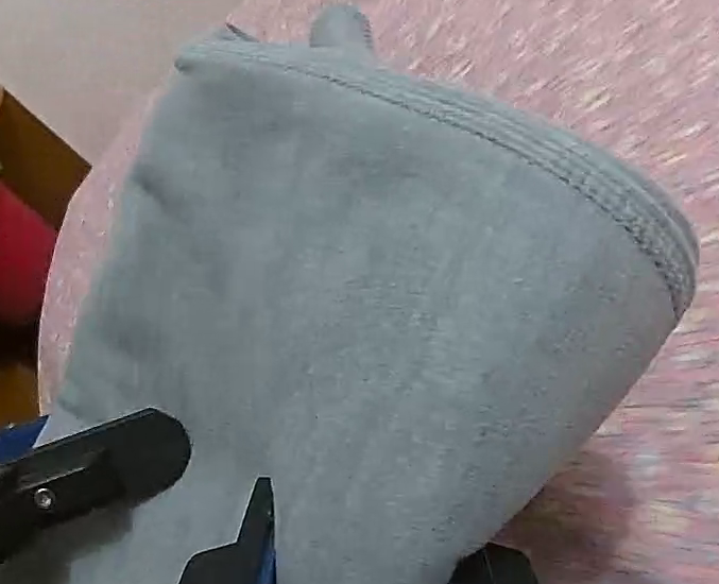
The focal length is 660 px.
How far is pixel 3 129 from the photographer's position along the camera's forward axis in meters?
1.049

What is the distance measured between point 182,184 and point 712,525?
0.137m

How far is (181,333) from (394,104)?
63 millimetres

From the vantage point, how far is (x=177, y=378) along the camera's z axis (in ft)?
0.422

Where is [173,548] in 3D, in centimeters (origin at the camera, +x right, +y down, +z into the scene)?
(-3.8, 5.2, 12.2)

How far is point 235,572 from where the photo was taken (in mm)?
86

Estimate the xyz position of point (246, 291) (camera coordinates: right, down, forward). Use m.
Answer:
(-0.021, 0.000, 0.119)

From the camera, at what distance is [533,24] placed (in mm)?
252

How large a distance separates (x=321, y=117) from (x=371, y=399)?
0.051 meters

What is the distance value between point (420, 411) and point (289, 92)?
64mm

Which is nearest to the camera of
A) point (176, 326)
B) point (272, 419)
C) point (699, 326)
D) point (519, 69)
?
point (272, 419)

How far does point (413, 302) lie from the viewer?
9.5 cm

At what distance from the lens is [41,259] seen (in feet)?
3.320

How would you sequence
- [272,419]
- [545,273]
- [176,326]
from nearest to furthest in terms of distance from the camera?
1. [545,273]
2. [272,419]
3. [176,326]

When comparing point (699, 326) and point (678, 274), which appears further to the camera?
point (699, 326)

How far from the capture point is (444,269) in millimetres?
93

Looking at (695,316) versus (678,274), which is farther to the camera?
(695,316)

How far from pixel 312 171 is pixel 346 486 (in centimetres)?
5.4

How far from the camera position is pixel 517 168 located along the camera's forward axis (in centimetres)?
8.9

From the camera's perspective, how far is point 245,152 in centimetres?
12.4

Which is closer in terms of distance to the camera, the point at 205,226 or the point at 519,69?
the point at 205,226

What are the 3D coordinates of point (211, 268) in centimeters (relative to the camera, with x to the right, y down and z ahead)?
(-2.9, -0.5, 12.5)
